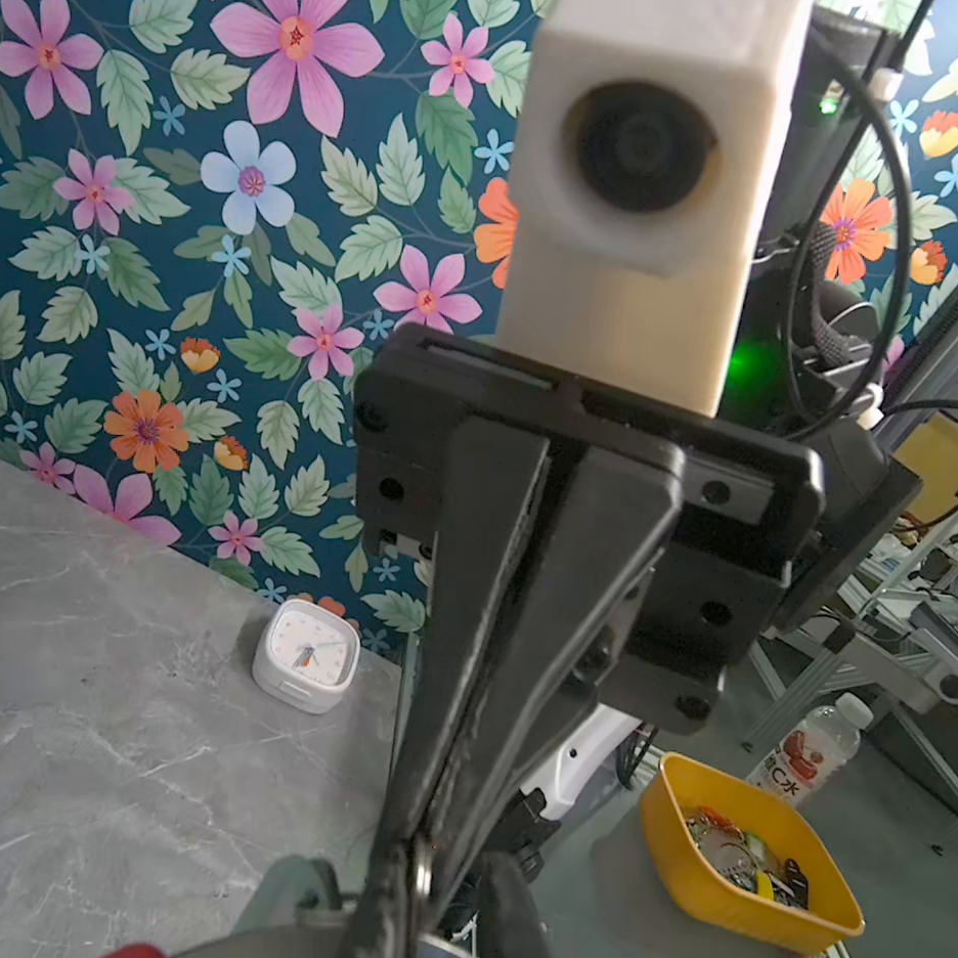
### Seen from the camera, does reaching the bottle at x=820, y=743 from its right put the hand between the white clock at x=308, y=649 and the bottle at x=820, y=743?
no

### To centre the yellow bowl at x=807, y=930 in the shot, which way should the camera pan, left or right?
right

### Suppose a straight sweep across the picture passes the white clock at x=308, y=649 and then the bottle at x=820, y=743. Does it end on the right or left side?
right

